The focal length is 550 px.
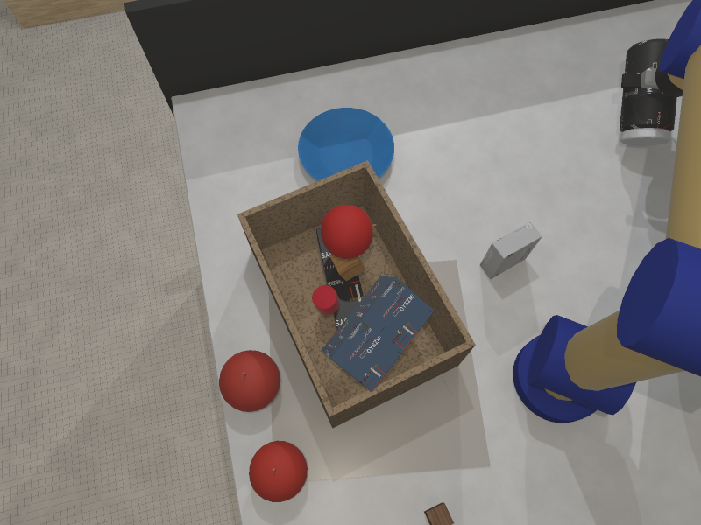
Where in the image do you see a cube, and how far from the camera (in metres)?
(439, 515), 0.700 metres

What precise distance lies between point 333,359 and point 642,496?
0.457 meters

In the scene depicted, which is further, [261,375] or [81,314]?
[81,314]

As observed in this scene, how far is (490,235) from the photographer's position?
34.71 inches

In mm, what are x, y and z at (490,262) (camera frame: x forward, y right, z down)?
(823, 207, 1)

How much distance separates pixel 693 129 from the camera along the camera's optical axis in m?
0.548

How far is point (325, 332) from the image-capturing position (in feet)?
2.674

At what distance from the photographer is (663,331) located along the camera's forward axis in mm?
407

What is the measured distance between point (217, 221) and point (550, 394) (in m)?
0.560

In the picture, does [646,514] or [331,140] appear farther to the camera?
[331,140]

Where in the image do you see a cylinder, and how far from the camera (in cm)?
(326,300), 76.2 cm

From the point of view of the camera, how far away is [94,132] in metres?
1.756

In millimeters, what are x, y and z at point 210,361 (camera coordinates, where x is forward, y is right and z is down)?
(1472, -371, 264)

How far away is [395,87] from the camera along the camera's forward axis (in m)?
0.997

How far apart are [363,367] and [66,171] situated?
142.4cm

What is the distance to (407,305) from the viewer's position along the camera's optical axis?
0.677 m

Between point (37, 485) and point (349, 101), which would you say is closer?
point (349, 101)

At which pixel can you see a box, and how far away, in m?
(378, 331), 0.668 m

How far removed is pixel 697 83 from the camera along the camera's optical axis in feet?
1.950

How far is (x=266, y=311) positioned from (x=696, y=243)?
565 millimetres
